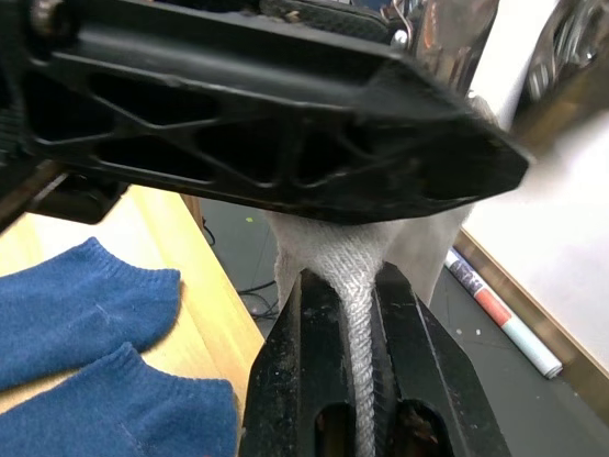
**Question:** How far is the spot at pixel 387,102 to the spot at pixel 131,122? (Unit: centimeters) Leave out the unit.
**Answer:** 3.9

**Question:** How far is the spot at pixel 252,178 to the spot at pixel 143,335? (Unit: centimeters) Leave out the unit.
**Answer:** 21.6

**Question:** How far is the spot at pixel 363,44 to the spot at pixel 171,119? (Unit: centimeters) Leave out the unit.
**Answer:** 3.1

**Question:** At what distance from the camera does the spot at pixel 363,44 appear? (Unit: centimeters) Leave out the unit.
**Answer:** 6.3

